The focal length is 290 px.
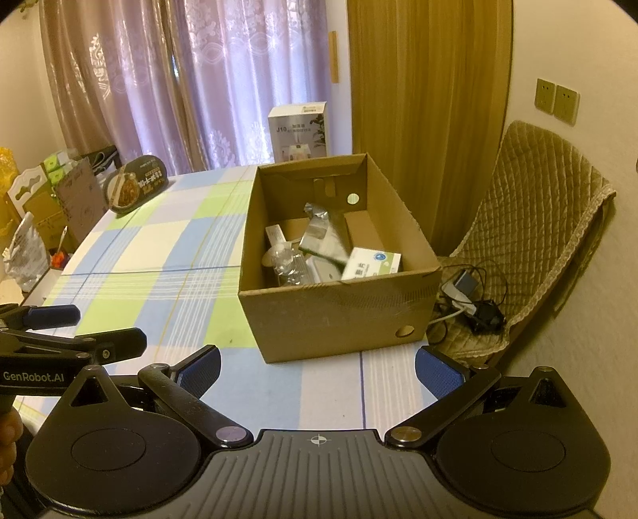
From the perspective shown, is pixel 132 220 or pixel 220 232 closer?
pixel 220 232

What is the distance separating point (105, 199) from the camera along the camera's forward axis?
0.654m

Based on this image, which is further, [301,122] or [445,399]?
[301,122]

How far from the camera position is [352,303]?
0.307 meters

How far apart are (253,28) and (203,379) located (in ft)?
5.502

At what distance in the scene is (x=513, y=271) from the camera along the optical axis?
0.689 meters

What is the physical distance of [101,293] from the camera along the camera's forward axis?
49.6 cm

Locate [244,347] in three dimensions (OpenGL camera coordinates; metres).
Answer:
(-0.101, -0.097, -0.397)

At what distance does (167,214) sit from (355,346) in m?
0.593

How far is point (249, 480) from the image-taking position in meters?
0.044

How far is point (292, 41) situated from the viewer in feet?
3.825

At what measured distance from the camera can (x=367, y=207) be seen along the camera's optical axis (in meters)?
0.611

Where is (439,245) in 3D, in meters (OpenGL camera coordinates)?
(0.464, 0.120, -1.075)

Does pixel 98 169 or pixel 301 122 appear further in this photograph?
pixel 98 169

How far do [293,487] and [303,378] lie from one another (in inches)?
12.84

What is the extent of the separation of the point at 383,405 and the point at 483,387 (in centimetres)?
27.6

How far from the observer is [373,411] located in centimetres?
31.7
